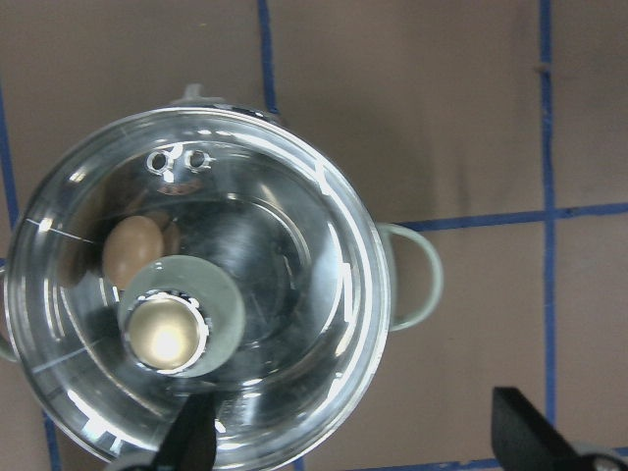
The approach depth from the fingertips to the brown egg at (133, 244) is about 187 millimetres.
The up/down offset of the brown egg at (133, 244) from the tool axis, in the gripper's frame, is 35 millimetres up.
Taken left-right from the claw, the lid is located 47 millimetres to the left.
The approach-axis offset between the TCP and the lid is 205 millimetres.
